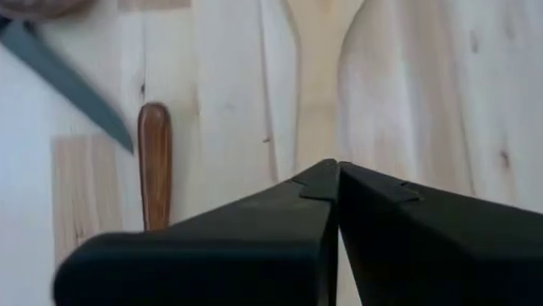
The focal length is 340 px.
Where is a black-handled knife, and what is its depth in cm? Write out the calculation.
Location: (11, 31)
Edge pixels: (43, 79), (60, 58)
Size in pixels = sqrt((60 - 43)^2 + (79 - 58)^2) = 27 px
True size: about 1.5 cm
Distance = focal length * true size / size in pixels = 340 * 1.5 / 27 = 18.9 cm
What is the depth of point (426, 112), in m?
0.215
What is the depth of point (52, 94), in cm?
20.5
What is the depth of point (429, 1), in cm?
22.4
